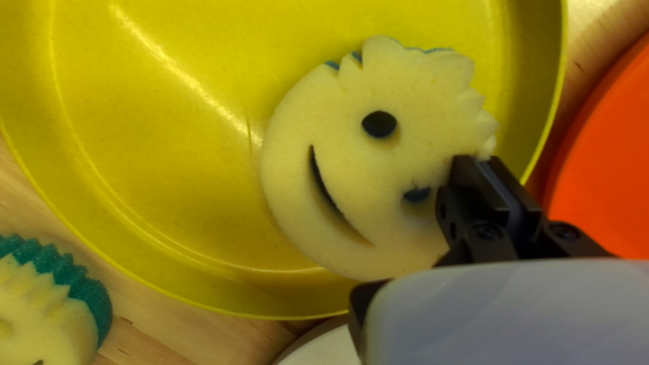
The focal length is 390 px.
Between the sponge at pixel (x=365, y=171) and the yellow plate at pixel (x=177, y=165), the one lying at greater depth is the yellow plate.
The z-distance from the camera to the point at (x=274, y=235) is 219mm.
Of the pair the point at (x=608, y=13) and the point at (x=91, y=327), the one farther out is the point at (x=91, y=327).
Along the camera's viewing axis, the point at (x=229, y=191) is 209mm out.
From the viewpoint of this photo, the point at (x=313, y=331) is 234mm away.
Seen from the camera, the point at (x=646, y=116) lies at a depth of 202mm.
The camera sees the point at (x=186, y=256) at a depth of 220mm.
